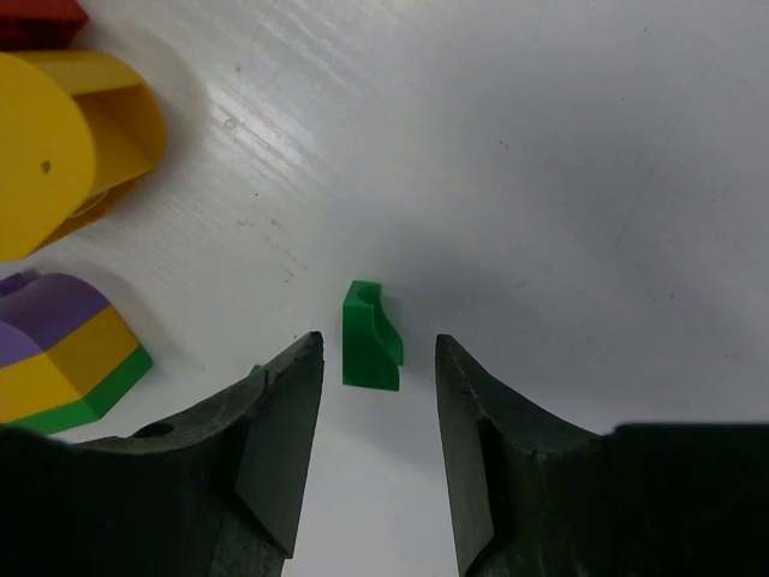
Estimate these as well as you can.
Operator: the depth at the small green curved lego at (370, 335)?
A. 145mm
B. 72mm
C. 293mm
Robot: A.
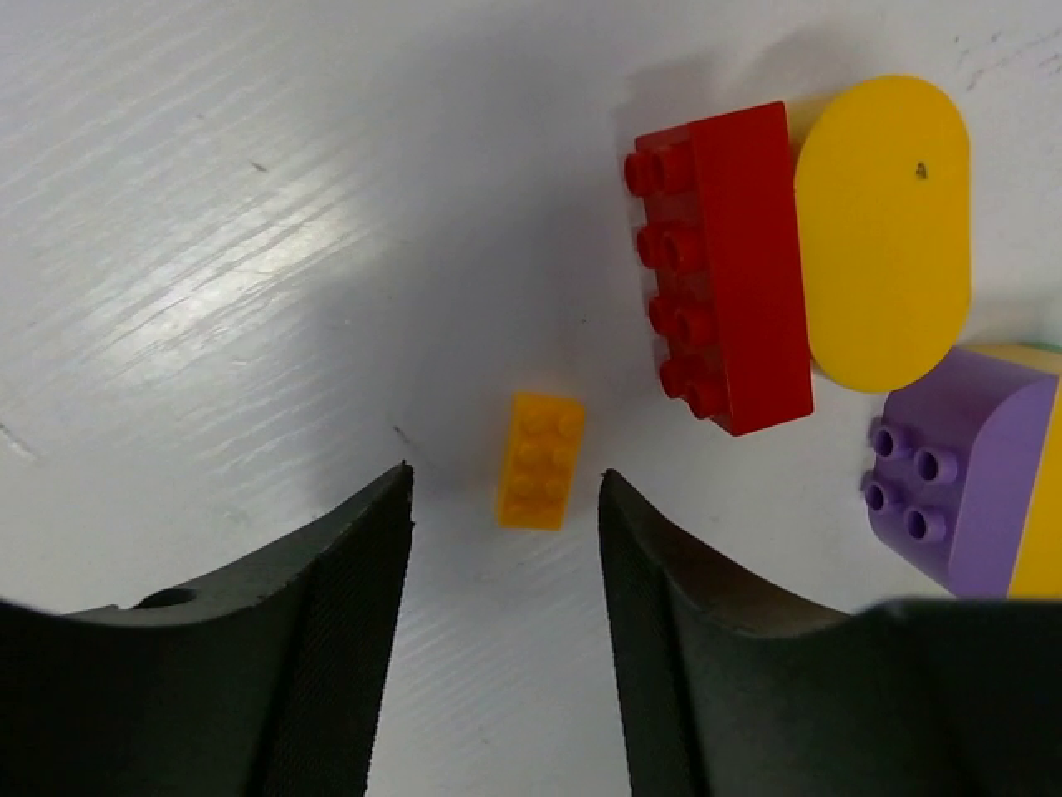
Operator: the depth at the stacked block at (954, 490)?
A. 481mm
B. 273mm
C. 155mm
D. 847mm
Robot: C.
